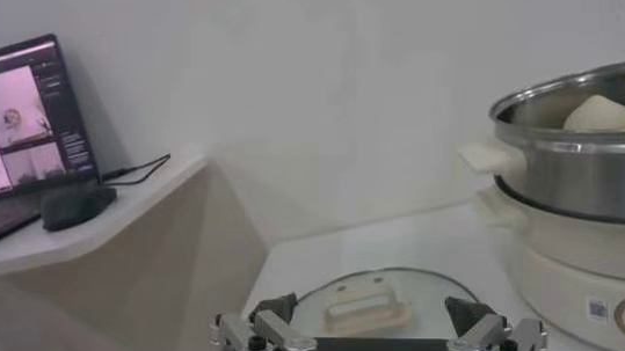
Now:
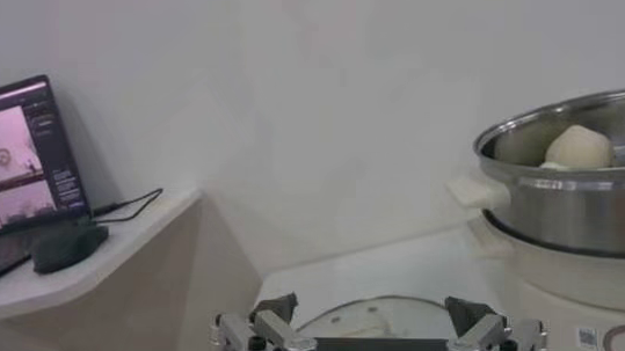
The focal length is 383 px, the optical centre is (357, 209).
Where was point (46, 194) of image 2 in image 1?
[56, 156]
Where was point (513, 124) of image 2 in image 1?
[531, 93]
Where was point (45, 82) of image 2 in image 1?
[54, 42]
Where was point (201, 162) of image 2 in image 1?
[209, 129]
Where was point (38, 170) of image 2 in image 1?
[48, 132]
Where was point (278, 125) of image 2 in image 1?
[288, 92]
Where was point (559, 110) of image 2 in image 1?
[581, 80]
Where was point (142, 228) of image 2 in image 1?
[149, 191]
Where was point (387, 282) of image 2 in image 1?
[394, 254]
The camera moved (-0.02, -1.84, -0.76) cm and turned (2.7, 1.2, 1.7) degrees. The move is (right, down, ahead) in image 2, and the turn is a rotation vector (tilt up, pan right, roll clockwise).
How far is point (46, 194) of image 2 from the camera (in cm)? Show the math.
Same point in image 1: (56, 156)
Lens distortion: small
Without the rotation = (56, 156) rotated by (-2.7, -1.2, -1.7) degrees = (43, 183)
Parallax in y = 183 − 194 = -11 px
Pixels from centre = 183 − 209 = -26 px
Depth = (focal length × move down − pixels from centre × move ahead) / parallax = (383 × (-1.84) − (-26) × (-0.76)) / (-11) = (-704.72 − 19.76) / (-11) = -724.48 / (-11) = 65.9 cm
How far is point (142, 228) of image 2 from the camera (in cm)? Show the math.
Same point in image 1: (149, 191)
Lens distortion: small
Without the rotation = (149, 191) rotated by (-2.7, -1.2, -1.7) degrees = (138, 215)
Parallax in y = 215 − 228 = -13 px
Pixels from centre = 215 − 209 = 6 px
Depth = (focal length × move down − pixels from centre × move ahead) / parallax = (383 × (-1.84) − 6 × (-0.76)) / (-13) = (-704.72 − (-4.56)) / (-13) = -700.16 / (-13) = 53.9 cm
